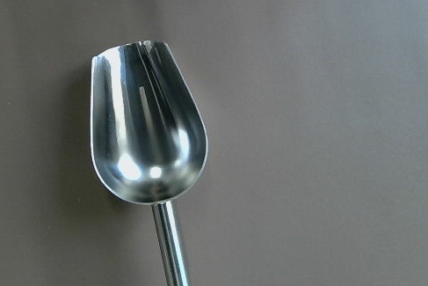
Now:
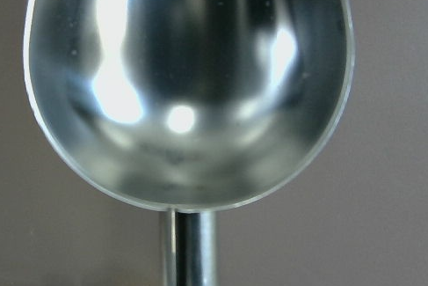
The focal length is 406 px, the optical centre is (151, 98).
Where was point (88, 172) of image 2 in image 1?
moved
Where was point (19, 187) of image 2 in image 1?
out of view
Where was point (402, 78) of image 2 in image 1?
[241, 126]
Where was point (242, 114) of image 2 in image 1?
moved
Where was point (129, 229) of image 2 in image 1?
out of view
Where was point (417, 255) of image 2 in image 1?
out of view
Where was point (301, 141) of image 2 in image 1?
moved
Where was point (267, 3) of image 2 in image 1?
moved
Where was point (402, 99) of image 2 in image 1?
[247, 145]
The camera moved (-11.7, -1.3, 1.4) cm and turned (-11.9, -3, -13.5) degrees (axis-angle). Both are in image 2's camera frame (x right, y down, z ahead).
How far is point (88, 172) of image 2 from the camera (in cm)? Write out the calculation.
Match in image 1: it moved, so can't triangulate
Depth ≈ 10.4 cm
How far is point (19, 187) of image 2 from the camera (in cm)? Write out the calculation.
Match in image 1: out of view, so can't triangulate
Depth ≈ 40.3 cm
